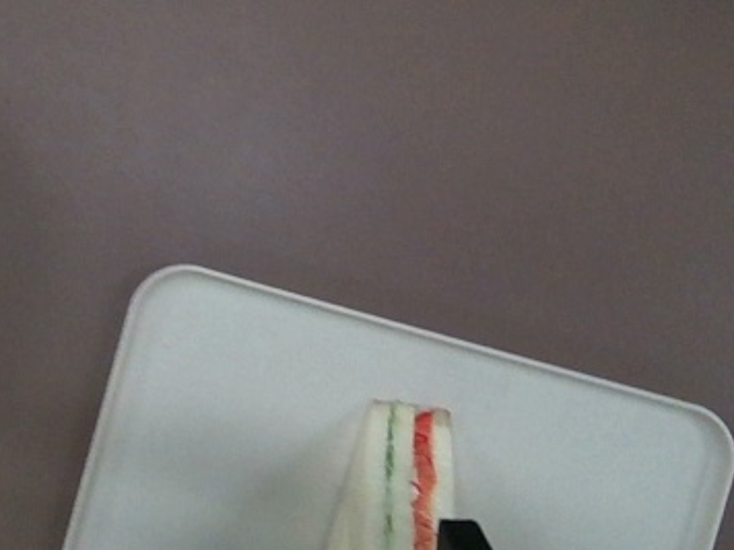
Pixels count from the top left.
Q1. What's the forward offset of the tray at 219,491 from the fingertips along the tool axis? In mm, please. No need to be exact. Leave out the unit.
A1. 301

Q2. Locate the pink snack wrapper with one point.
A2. Not in this picture.

